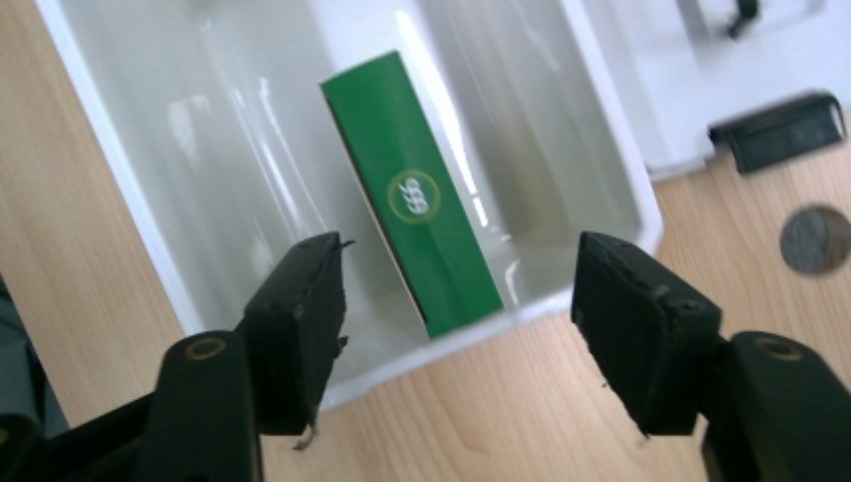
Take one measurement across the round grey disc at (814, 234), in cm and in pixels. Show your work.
Actual size ≈ 4.8 cm
Endpoints: (814, 203), (814, 276)
Size in the image = 276 - 203 = 73 px
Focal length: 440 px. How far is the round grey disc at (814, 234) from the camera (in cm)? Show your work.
Depth = focal length × actual size / size in the image = 440 × 4.8 / 73 = 28.9 cm
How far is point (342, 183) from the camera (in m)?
0.282
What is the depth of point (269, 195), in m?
0.280
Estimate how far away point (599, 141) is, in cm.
16.8
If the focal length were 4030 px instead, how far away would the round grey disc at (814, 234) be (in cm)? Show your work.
Depth = focal length × actual size / size in the image = 4030 × 4.8 / 73 = 265.0 cm
